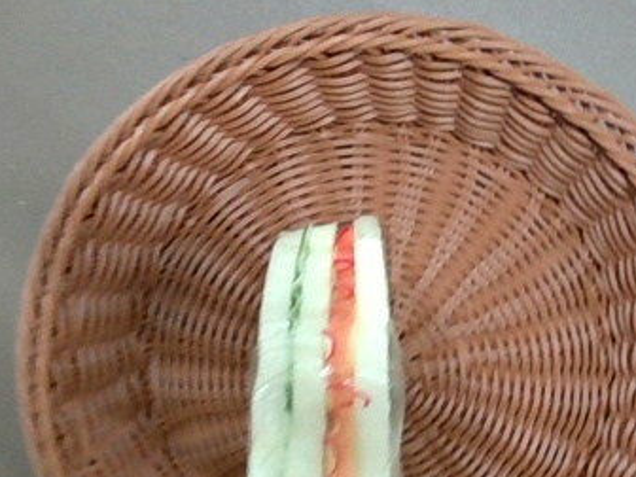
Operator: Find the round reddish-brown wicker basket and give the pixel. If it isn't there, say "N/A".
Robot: [566, 320]
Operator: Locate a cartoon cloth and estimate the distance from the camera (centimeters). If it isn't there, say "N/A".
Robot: N/A
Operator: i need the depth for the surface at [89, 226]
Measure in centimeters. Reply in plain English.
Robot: The camera is 30.8 cm from the surface at [89, 226].
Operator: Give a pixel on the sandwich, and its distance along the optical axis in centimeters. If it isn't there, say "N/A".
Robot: [322, 415], 25.0 cm
